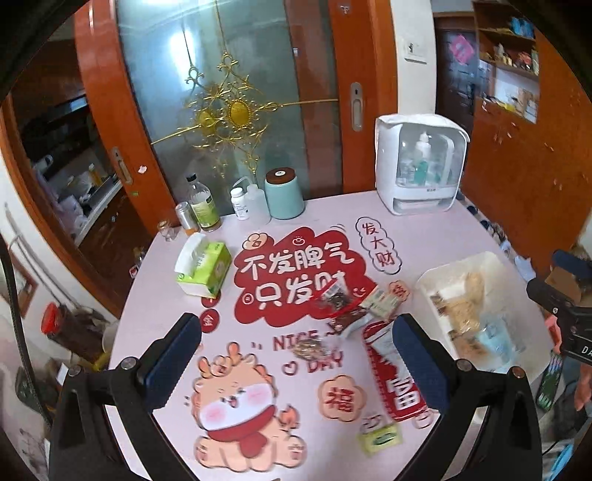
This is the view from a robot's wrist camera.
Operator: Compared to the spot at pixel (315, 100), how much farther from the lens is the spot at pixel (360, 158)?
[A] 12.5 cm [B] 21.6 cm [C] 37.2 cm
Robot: [A] 12.5 cm
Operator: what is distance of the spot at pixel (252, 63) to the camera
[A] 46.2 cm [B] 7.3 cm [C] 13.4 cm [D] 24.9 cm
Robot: [A] 46.2 cm
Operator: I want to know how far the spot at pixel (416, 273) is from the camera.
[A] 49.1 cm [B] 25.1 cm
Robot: [A] 49.1 cm
